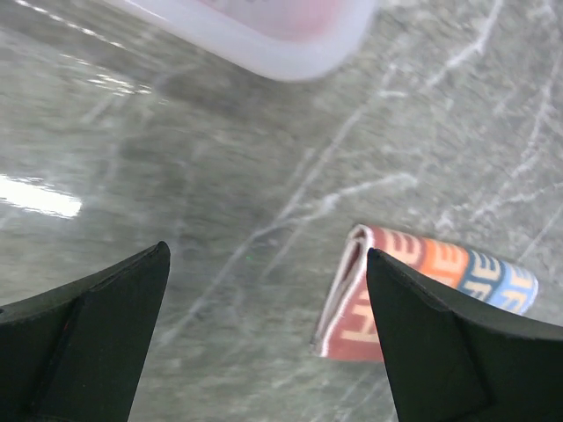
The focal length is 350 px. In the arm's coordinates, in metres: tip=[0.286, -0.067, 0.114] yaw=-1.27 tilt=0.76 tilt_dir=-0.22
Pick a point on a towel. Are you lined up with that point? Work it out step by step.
Towel: pixel (345, 336)
Going straight down, the gripper lands at: (209, 205)
Offset right in the image ≈ 0.114 m
Offset up in the image ≈ -0.126 m
Image right, in the arm's axes = (cos(yaw), sin(yaw)) = (cos(-1.27), sin(-1.27)) = (0.296, -0.955)
Image up, in the arm's axes = (-sin(yaw), cos(yaw)) = (0.955, 0.296)
Move = offset right * image right + offset up * image up = 0.114 * (0.296, -0.955) + (-0.126) * (0.955, 0.296) = (-0.087, -0.146) m
New position = tip + move = (0.286, -0.067) + (-0.087, -0.146) = (0.199, -0.213) m
Distance to move = sqrt((-0.087)^2 + (-0.146)^2) = 0.170 m
Lined up (within 0.02 m)? 0.170 >= 0.02, so no
